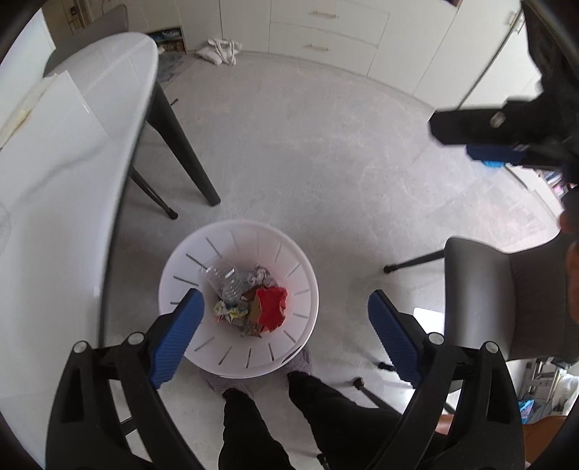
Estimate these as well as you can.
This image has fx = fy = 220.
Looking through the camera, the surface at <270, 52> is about 52in away.
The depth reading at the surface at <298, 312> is 15in.
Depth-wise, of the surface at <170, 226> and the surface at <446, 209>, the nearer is the surface at <170, 226>.
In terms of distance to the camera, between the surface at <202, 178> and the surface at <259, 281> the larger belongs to the surface at <202, 178>.
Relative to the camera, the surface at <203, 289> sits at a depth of 18in.
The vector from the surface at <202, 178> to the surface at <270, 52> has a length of 55in.
